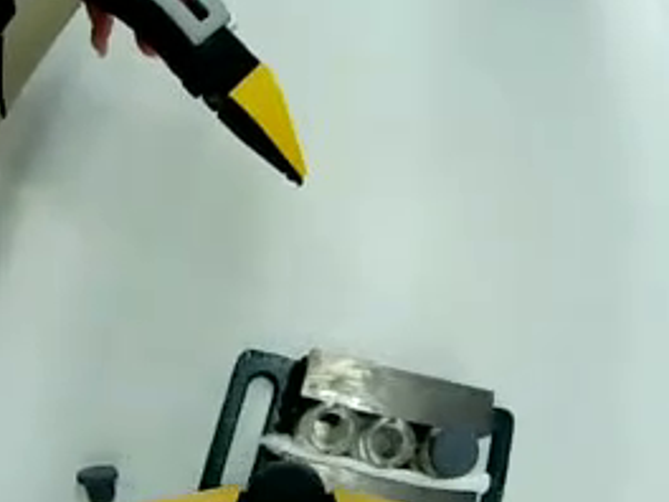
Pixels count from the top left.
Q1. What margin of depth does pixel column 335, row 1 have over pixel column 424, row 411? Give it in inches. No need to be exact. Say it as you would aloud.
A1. six inches

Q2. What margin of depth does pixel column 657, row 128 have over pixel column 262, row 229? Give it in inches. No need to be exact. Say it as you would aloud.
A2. four inches

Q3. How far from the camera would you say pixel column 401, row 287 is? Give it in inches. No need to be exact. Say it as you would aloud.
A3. eleven inches

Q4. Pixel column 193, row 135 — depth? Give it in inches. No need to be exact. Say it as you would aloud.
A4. twelve inches

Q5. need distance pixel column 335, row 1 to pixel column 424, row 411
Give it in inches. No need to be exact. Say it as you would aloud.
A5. twelve inches

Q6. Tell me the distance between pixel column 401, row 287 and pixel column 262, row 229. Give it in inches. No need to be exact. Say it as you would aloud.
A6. three inches

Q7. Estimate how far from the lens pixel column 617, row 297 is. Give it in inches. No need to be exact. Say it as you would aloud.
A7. twelve inches

